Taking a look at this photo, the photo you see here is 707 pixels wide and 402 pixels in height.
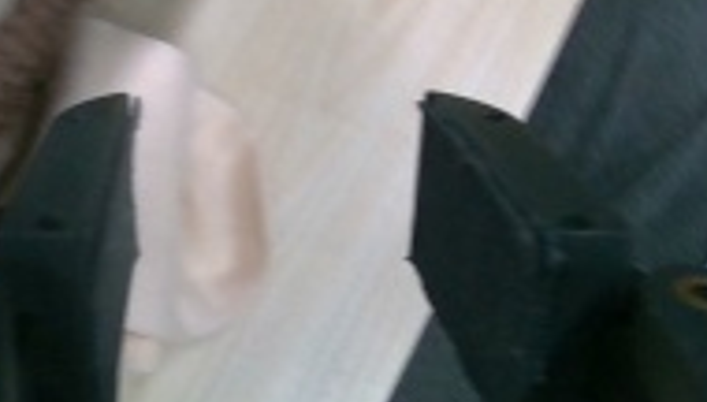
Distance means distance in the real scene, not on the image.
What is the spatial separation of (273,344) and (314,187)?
53 mm

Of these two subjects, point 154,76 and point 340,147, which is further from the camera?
point 340,147

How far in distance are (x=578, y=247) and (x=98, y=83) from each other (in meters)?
0.196

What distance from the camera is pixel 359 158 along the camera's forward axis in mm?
285

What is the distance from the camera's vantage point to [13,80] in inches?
4.94

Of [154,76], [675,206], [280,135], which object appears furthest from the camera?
[675,206]

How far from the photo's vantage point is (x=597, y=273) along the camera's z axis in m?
0.078

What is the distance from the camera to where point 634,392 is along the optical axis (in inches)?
2.99

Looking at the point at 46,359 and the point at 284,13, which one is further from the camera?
the point at 284,13

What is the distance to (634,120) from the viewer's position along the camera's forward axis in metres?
0.441

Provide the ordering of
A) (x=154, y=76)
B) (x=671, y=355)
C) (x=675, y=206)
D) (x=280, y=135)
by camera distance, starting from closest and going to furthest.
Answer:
1. (x=671, y=355)
2. (x=154, y=76)
3. (x=280, y=135)
4. (x=675, y=206)

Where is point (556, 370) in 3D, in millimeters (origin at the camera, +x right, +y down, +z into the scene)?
(18, 15, 81)

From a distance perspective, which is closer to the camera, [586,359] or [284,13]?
[586,359]

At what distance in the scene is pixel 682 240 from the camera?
44.1cm

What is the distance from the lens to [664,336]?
71 millimetres

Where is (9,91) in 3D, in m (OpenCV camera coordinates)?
(-0.057, -0.018, 0.126)

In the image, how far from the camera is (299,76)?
275 mm

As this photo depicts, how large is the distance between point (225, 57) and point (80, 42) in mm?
48

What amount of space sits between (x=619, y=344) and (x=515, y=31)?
25.4cm

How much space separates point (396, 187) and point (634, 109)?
7.83 inches

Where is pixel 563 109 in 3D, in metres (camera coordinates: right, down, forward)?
(0.105, -0.048, 0.439)

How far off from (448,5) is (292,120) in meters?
0.078

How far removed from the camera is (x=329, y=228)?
27.9 centimetres
